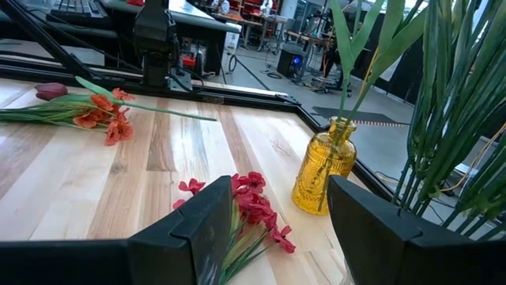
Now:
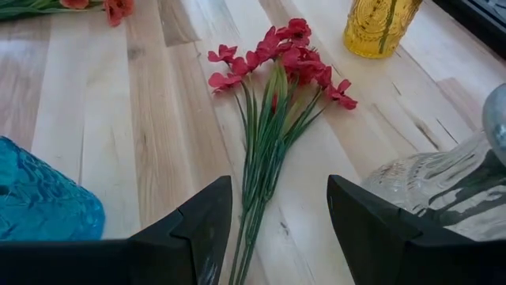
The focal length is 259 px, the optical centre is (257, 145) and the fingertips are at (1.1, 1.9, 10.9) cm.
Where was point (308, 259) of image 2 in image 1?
out of view
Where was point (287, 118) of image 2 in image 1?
[233, 249]
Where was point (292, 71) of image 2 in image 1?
[245, 210]
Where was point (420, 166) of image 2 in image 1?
out of view
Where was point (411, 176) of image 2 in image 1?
out of view
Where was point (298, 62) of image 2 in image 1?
[250, 204]
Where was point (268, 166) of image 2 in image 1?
out of view
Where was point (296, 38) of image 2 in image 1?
[253, 186]
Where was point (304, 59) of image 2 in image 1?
[256, 203]
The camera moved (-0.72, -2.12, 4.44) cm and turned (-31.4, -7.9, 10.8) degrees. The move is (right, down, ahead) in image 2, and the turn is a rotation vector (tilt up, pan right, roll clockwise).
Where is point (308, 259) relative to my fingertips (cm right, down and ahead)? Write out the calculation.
In image 1: out of view, so can't triangulate
Depth by eye: about 18.0 cm
Right of the camera = (x - centre x) * depth / focal length = (308 - 257) * 18.0 / 259 = 3.5 cm
Down from the camera = (y - centre y) * depth / focal length = (259 - 145) * 18.0 / 259 = 7.9 cm
Offset = (right, down, depth) - fingertips = (3.5, 7.9, 18.0) - (1.1, 1.9, 10.9) = (2.4, 6.0, 7.1) cm
Between the fingers? no
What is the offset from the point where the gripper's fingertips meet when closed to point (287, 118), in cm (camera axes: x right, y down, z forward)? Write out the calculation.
In image 1: (233, 249)
Lens distortion: small, but the parallax is too slight for a reliable depth
Depth by eye: about 23.5 cm
Right of the camera = (x - centre x) * depth / focal length = (287 - 257) * 23.5 / 259 = 2.7 cm
Down from the camera = (y - centre y) * depth / focal length = (118 - 145) * 23.5 / 259 = -2.4 cm
Offset = (right, down, depth) - fingertips = (2.7, -2.4, 23.5) - (1.1, 1.9, 10.9) = (1.6, -4.3, 12.6) cm
Between the fingers? no
